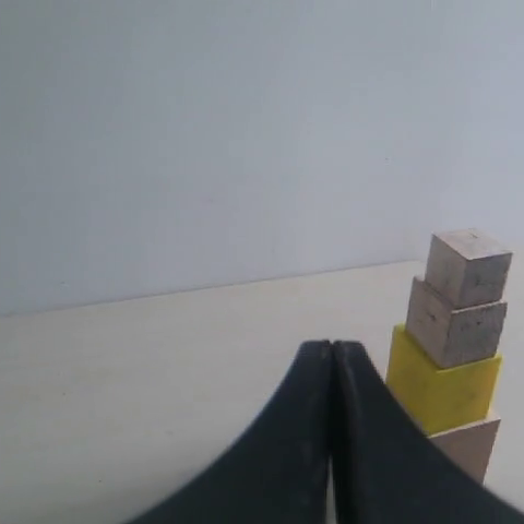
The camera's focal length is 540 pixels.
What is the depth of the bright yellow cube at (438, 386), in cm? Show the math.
Real size ≈ 8.2 cm
Endpoints: (387, 370), (491, 403)
Apparent size = √((491 - 387)² + (403 - 370)²) = 109 px
Depth = focal length × real size / apparent size = 540 × 8.2 / 109 = 40.6 cm
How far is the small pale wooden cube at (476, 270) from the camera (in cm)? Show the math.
Real size ≈ 5.3 cm
Endpoints: (428, 260), (506, 276)
Apparent size = √((506 - 428)² + (276 - 260)²) = 80 px
Depth = focal length × real size / apparent size = 540 × 5.3 / 80 = 35.8 cm
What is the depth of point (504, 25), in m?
0.684
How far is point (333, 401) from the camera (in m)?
0.096
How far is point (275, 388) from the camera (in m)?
0.552
